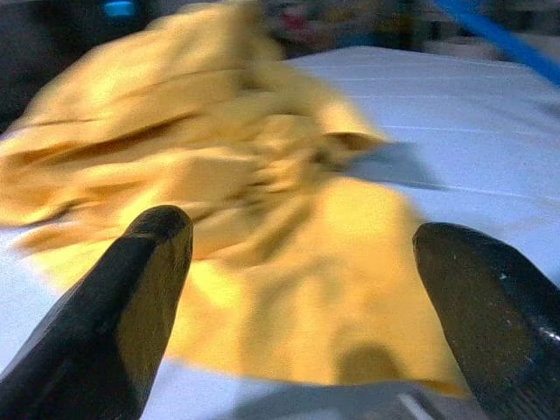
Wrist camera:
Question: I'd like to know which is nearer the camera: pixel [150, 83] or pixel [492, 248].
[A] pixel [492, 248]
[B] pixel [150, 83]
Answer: A

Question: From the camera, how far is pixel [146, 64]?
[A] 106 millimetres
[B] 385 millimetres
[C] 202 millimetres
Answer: C

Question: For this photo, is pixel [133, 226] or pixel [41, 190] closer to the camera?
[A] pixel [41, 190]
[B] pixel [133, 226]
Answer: B

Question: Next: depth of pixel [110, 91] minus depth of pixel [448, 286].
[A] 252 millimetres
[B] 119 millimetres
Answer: B

